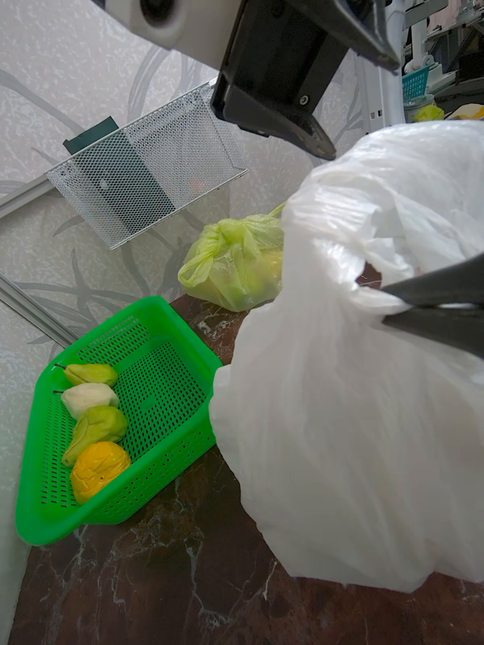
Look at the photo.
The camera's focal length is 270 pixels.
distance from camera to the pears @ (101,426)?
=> 416 millimetres.
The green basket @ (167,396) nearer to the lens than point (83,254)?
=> Yes.
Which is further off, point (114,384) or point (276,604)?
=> Point (114,384).
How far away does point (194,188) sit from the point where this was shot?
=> 598 millimetres.
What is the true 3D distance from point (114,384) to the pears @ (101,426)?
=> 154 millimetres.
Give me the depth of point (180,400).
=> 461 millimetres.
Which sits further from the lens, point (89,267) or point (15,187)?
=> Point (89,267).
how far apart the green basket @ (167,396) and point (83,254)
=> 450 millimetres.
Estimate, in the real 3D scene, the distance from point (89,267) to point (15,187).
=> 218 millimetres.
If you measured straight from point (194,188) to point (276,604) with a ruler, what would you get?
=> 664 millimetres.
